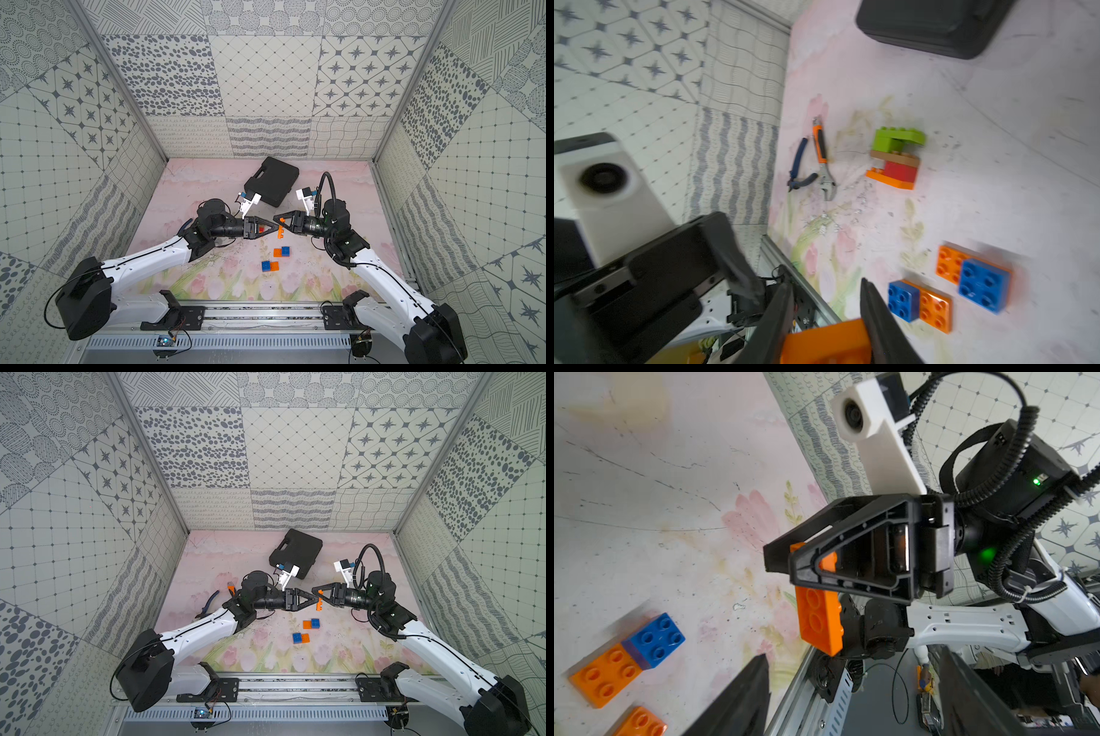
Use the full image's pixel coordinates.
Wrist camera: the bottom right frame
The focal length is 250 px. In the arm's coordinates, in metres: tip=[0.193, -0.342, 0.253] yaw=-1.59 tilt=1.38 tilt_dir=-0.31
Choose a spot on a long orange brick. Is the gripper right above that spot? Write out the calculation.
Long orange brick: at (818, 619)
Going straight down, the gripper lands at: (597, 722)
Gap right in the picture ≈ 0.028 m
Gap up in the picture ≈ 0.041 m
Picture right, in the arm's axes = (cos(yaw), sin(yaw)) = (cos(-1.59), sin(-1.59)) = (-0.019, -1.000)
Picture up, in the arm's axes = (-sin(yaw), cos(yaw)) = (1.000, -0.019)
Move = gap right × picture right + gap up × picture up = 0.028 × (-0.019, -1.000) + 0.041 × (1.000, -0.019) = (0.040, -0.029) m
Goal = tip + move = (0.193, -0.342) + (0.040, -0.029) = (0.233, -0.371) m
Length of the move = √(0.040² + (-0.029)²) = 0.049 m
Lined up (within 0.02 m)? 0.049 ≥ 0.02, so no
